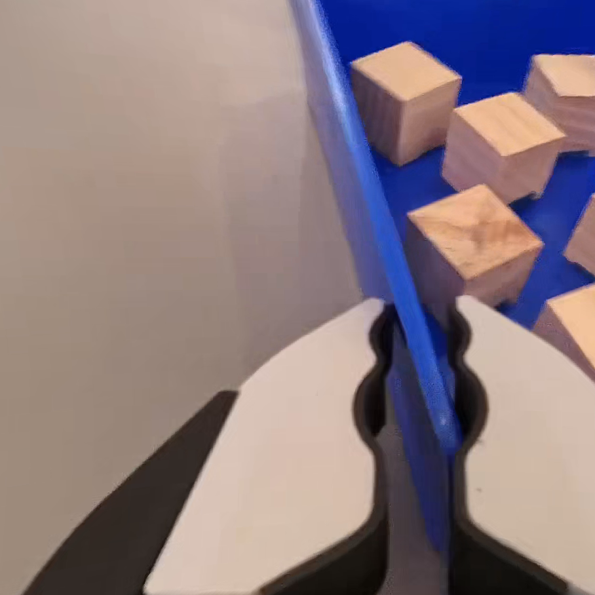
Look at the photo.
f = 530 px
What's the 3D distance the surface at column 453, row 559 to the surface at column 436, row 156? 248 millimeters.
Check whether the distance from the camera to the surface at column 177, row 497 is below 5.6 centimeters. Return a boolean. False
